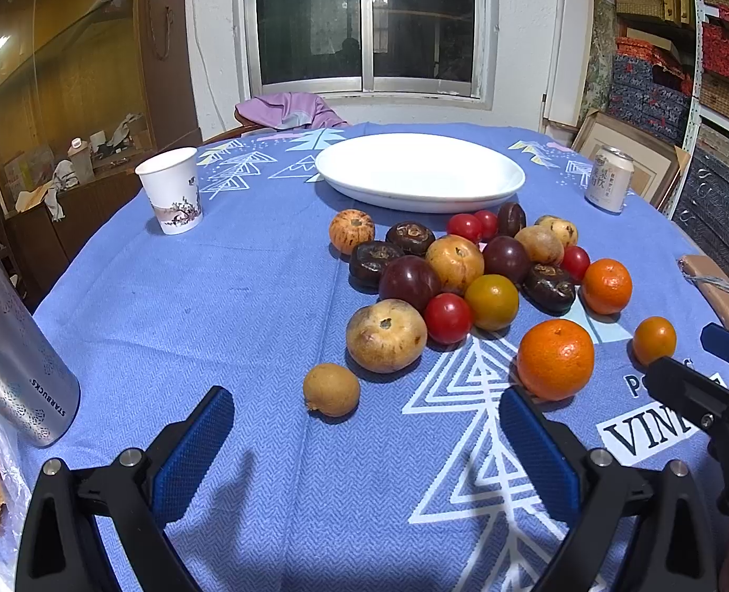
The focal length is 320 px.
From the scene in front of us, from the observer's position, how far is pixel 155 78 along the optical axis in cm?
79.9

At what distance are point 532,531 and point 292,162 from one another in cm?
51.7

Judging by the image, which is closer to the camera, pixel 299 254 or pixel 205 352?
pixel 205 352

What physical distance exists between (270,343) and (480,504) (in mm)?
154

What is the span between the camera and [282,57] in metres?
1.215

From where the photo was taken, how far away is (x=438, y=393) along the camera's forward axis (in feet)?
0.566

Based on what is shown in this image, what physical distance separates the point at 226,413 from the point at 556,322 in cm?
16.9

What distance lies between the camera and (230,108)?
1.225 metres

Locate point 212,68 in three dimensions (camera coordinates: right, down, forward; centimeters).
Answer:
(-68.4, -102.5, 107.0)

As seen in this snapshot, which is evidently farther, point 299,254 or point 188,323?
point 299,254

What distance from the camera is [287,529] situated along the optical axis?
11.4 centimetres

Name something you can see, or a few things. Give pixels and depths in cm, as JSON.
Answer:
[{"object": "white oval plate", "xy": [421, 171], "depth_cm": 40.8}, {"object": "paper cup", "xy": [171, 190], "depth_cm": 28.2}, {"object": "small tan fruit", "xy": [330, 389], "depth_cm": 15.2}, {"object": "drink can", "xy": [607, 179], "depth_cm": 33.6}, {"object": "orange", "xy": [553, 360], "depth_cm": 14.4}]

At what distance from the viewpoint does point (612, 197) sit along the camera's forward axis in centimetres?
34.5

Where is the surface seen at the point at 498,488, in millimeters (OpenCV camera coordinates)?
(64, 92, 125)

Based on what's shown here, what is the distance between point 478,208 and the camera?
0.973ft

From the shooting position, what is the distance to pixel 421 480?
133 millimetres

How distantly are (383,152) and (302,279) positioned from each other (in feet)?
0.959

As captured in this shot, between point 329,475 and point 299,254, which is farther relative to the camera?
point 299,254
